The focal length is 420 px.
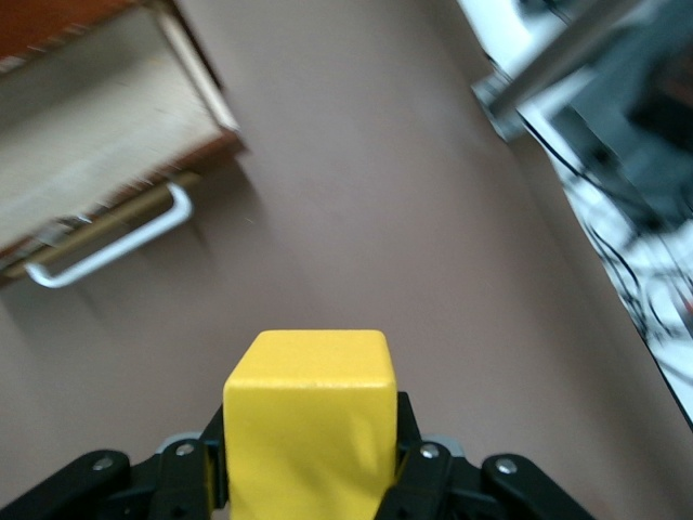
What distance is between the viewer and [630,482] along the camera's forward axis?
1.958ft

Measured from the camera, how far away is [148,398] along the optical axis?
0.56 meters

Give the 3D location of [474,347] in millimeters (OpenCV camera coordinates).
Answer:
(176, 120, 586)

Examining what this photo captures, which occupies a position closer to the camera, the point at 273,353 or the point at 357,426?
the point at 357,426

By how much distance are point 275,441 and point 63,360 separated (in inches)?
22.33

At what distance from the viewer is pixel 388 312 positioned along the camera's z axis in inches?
22.82

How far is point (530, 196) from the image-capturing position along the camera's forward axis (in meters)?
0.60

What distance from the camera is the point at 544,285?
595mm

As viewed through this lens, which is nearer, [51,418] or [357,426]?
[357,426]

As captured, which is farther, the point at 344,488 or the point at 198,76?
the point at 198,76

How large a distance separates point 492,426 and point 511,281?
20.6 centimetres

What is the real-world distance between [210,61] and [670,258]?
2.123 ft

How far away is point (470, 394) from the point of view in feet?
1.92

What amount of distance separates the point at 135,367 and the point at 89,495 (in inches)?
20.37

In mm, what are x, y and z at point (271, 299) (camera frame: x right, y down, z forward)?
(-106, 51, 570)

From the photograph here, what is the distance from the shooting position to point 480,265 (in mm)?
589

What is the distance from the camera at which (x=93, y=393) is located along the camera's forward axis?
55.2cm

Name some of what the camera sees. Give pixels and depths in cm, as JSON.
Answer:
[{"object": "block", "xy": [309, 417], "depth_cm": 11.8}, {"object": "drawer", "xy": [102, 178], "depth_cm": 43.7}]
